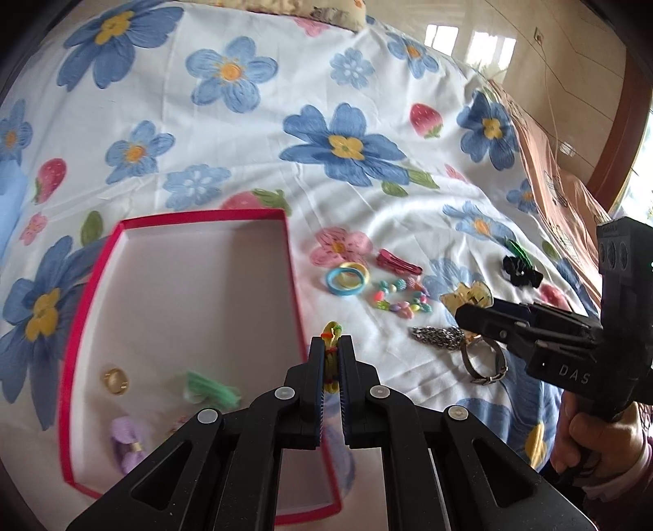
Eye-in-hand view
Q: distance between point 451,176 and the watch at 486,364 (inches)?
19.9

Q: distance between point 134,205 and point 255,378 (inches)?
12.9

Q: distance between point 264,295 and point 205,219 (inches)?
4.8

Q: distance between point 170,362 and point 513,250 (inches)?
20.6

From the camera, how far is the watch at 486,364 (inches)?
8.7

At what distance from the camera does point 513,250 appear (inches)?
14.7

